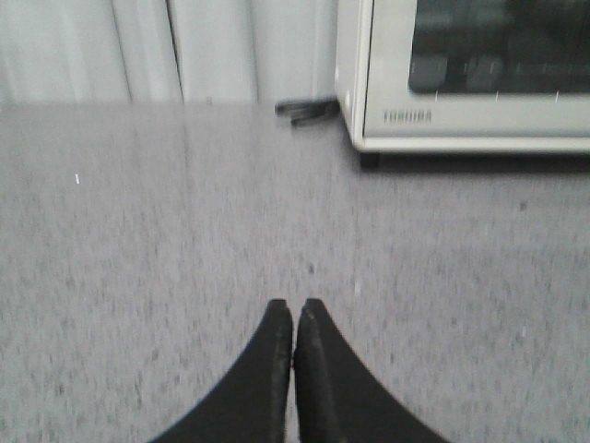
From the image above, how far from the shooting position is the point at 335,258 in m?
0.286

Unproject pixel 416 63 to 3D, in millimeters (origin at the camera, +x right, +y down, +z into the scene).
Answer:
(96, -111, 363)

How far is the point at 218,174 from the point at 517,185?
258mm

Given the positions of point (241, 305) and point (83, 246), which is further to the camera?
point (83, 246)

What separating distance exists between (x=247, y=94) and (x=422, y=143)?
0.342 m

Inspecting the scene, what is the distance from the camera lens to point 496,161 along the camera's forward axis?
0.433 meters

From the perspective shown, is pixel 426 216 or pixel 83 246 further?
pixel 426 216

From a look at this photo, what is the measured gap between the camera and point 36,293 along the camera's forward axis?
10.10 inches

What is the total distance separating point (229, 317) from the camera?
0.237m

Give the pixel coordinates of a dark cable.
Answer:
(304,109)

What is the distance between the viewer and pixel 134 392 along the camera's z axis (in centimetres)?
19.5

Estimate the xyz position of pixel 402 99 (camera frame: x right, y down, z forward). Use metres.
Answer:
(0.088, -0.085, 0.374)

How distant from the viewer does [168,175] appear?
412mm

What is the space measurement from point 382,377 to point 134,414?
105mm

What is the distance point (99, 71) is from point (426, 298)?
1.815ft

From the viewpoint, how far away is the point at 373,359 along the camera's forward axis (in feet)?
0.691

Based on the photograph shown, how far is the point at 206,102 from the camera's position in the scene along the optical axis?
2.108 ft

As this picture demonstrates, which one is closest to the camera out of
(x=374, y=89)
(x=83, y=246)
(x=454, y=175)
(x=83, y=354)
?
(x=83, y=354)
